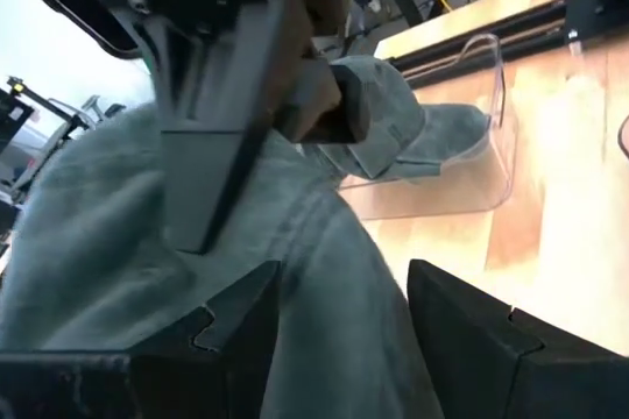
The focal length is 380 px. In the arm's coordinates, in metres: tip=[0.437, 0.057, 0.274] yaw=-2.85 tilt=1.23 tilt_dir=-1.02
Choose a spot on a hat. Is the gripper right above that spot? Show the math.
Hat: pixel (322, 268)
Going straight down, the gripper lands at: (348, 278)
Error right in the image ≈ -0.004 m
Error up in the image ≈ 0.001 m
Image right, in the arm's axes = (cos(yaw), sin(yaw)) = (cos(-2.85), sin(-2.85)) = (-0.958, -0.287)
Image up, in the arm's axes = (-sin(yaw), cos(yaw)) = (0.287, -0.958)
Move = error right · image right + error up · image up = -0.004 · (-0.958, -0.287) + 0.001 · (0.287, -0.958) = (0.004, 0.000) m
New position = tip + move = (0.437, 0.057) + (0.004, 0.000) = (0.441, 0.057) m
Length of the move = √(0.004² + 0.000²) = 0.004 m
Lined up (within 0.02 m)? 0.004 < 0.02, so yes
